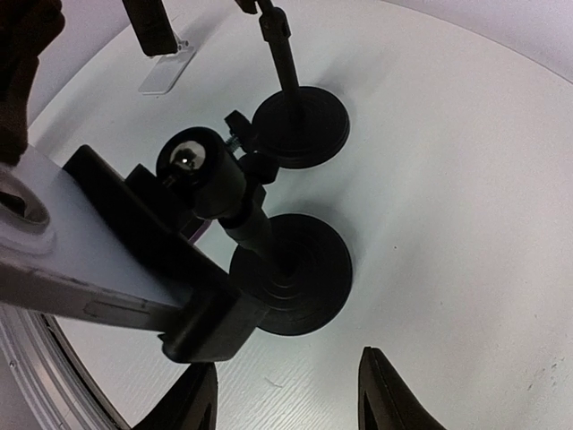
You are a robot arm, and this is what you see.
Is the distance from the camera to the spot at <359, 341> greater than the distance to the spot at <183, 356>? True or false?

True.

which is deeper the spot at <514, 271> or the spot at <161, 42>

The spot at <161, 42>.

At what distance from the camera does the spot at <245, 376> appear?

Around 250 mm.

In three-dimensional space, how far apart are the spot at <161, 42> and the spot at <187, 296>?

Around 472 mm.

how far away is the spot at <187, 296> from the camera in this shot

Around 66 mm.

